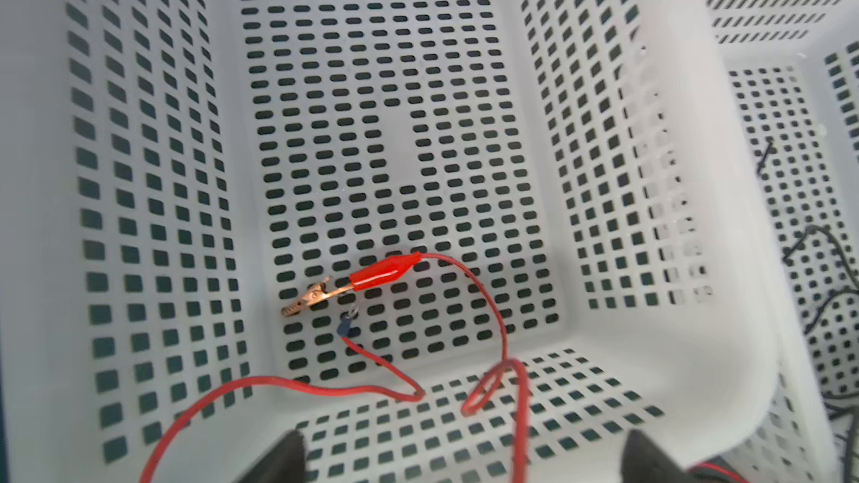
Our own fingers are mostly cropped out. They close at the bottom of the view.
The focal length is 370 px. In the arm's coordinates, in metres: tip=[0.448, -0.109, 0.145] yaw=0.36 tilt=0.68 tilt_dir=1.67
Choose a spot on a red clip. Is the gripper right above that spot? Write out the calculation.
Red clip: at (383, 272)
Spot straight below the gripper: (416, 385)
Offset right in the image ≈ -0.021 m
Offset up in the image ≈ 0.059 m
Image right, in the arm's axes = (cos(yaw), sin(yaw)) = (cos(0.36), sin(0.36)) = (0.936, 0.352)
Image up, in the arm's axes = (-sin(yaw), cos(yaw)) = (-0.352, 0.936)
Move = offset right × image right + offset up × image up = -0.021 × (0.936, 0.352) + 0.059 × (-0.352, 0.936) = (-0.040, 0.048) m
Target = tip + move = (0.448, -0.109) + (-0.040, 0.048) = (0.408, -0.061) m
Distance to move = √((-0.040)² + 0.048²) = 0.062 m
Lined up (within 0.02 m)? 0.062 ≥ 0.02, so no
